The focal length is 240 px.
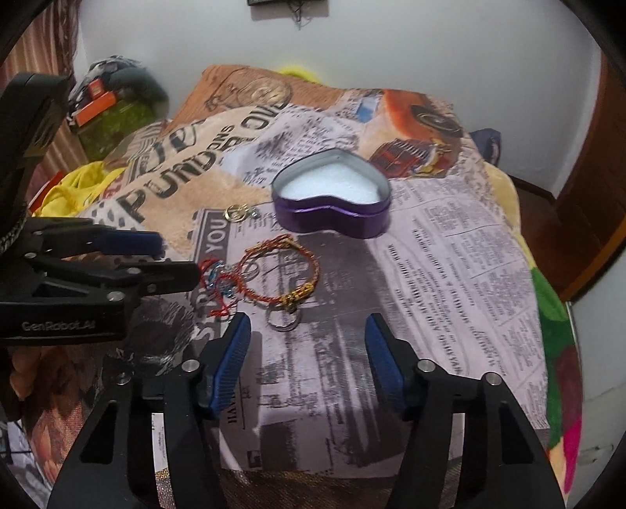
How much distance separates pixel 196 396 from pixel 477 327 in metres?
0.16

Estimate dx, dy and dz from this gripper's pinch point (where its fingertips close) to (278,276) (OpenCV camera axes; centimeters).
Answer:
(-2.0, -2.4, 3.7)

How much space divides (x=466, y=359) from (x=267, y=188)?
227 millimetres

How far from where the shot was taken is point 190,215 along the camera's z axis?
20.7 centimetres

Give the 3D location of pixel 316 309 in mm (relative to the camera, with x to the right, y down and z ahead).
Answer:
(7, 31, 145)

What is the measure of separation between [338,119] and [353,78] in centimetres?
108.3

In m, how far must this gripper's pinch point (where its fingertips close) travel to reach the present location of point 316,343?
0.01

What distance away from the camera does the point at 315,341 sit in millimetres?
130

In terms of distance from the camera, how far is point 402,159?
0.907 feet

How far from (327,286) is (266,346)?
5.6 centimetres

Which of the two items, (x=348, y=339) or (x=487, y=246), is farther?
(x=487, y=246)

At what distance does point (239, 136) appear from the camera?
0.29 meters

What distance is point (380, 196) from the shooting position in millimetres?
189

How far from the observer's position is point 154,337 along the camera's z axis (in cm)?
12.5

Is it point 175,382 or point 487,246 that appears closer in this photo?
point 175,382

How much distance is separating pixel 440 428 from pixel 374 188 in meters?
0.19

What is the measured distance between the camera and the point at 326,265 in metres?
0.17

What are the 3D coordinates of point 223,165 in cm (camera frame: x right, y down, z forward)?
(-9.1, -10.4, 24.3)

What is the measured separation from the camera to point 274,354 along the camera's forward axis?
0.412 feet

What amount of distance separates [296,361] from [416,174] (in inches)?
10.41

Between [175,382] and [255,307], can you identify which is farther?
[255,307]

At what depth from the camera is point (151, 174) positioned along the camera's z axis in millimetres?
232

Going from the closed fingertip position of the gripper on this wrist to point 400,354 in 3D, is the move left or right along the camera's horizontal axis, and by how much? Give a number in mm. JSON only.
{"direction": "right", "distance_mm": 34}

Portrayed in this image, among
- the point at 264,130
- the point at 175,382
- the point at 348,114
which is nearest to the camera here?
the point at 175,382

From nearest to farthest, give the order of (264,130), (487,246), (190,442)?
1. (190,442)
2. (487,246)
3. (264,130)

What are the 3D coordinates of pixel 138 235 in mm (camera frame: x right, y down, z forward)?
(-123, -17, 146)

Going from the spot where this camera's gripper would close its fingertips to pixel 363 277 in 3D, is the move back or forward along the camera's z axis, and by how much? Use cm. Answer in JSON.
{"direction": "forward", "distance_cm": 3.2}
